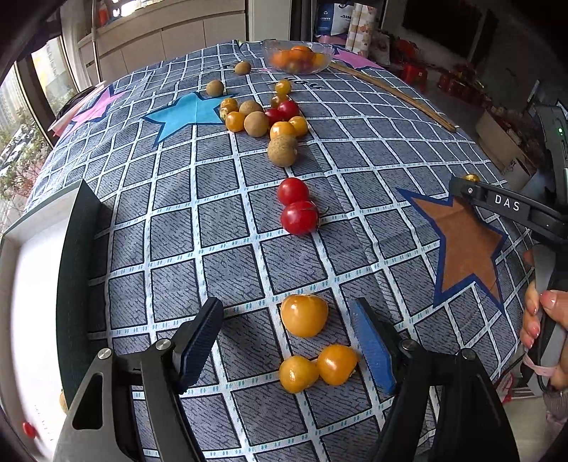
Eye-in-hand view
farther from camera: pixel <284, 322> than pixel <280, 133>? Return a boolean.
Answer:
false
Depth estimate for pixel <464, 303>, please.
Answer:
around 124mm
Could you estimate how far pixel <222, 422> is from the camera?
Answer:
around 89mm
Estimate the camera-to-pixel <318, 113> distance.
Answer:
around 219mm
